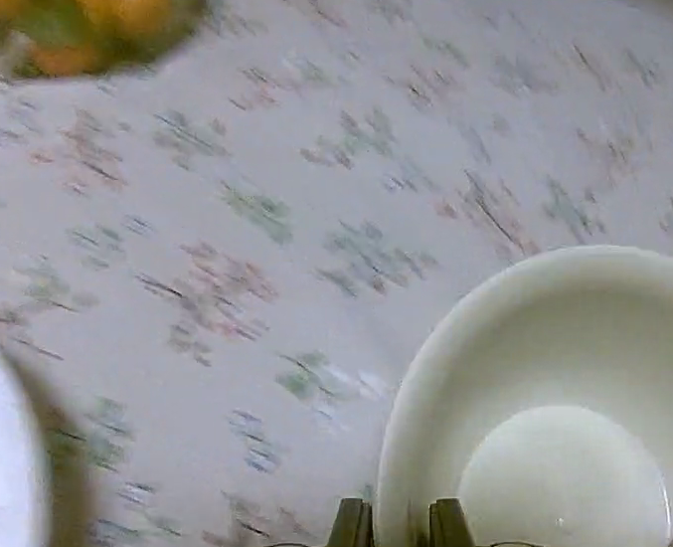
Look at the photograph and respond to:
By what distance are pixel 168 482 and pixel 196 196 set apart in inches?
5.51

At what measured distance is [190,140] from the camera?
35.7 cm

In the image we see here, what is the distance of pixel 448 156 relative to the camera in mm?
387

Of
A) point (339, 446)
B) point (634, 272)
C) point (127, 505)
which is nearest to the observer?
point (634, 272)

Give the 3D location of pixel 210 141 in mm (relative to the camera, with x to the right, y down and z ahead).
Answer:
(-63, -66, 359)

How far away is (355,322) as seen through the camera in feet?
0.988

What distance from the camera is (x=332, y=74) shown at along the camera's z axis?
0.422 metres

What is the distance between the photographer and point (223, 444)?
0.254m

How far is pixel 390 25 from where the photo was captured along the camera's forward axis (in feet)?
1.558

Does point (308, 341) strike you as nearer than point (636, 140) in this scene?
Yes

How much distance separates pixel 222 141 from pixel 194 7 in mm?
130

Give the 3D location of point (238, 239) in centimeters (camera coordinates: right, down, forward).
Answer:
(-4.3, -1.5, 32.0)

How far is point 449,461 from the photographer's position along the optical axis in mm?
170

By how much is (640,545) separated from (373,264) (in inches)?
7.05

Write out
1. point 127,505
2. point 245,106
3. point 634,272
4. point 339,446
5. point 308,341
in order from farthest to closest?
point 245,106 > point 308,341 > point 339,446 > point 127,505 > point 634,272

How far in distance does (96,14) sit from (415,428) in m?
0.300

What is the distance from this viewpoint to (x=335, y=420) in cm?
26.8

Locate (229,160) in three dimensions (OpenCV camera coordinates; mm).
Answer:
(-52, -55, 352)

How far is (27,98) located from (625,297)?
0.313 meters

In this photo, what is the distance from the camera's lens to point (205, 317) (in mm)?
289

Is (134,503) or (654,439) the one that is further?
(134,503)

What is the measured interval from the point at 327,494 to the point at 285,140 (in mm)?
191

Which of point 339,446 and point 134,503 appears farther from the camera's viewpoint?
point 339,446
